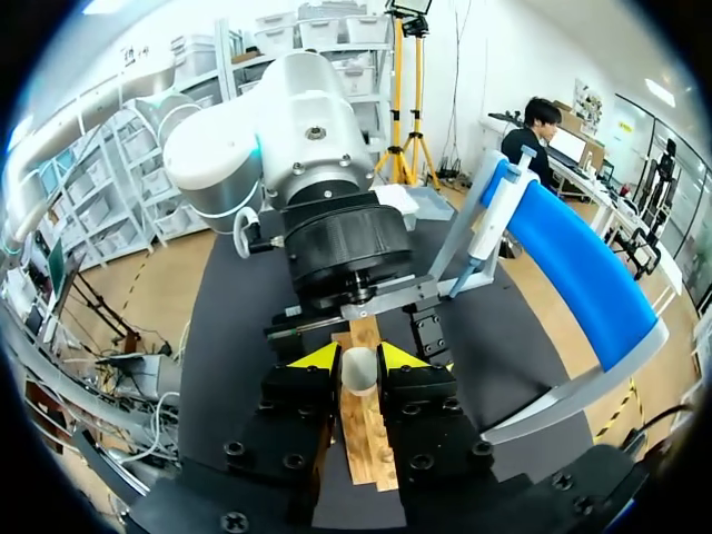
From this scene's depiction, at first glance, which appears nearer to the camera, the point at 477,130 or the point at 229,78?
the point at 229,78

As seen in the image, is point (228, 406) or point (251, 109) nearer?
point (251, 109)

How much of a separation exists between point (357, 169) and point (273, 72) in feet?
0.498

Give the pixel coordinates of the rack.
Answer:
(368,439)

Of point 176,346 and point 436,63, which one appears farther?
point 436,63

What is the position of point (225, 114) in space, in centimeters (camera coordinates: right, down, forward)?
(-13.1, -14.1, 16.7)

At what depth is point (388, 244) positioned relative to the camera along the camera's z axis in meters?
0.103

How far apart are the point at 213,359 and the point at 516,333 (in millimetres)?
555

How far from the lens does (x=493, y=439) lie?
8.10 inches

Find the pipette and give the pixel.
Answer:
(497,211)

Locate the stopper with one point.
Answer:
[359, 368]

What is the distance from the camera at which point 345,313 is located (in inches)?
6.17

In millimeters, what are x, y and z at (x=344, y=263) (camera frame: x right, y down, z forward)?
(-7, 1, 97)

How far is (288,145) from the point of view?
0.510 feet

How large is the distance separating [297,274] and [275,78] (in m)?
0.205

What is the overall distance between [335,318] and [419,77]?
6.449 ft

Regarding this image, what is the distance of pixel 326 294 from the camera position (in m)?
0.133

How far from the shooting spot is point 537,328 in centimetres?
34.2

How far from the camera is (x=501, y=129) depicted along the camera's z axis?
1.635 meters

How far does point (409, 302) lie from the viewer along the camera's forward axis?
0.164 metres
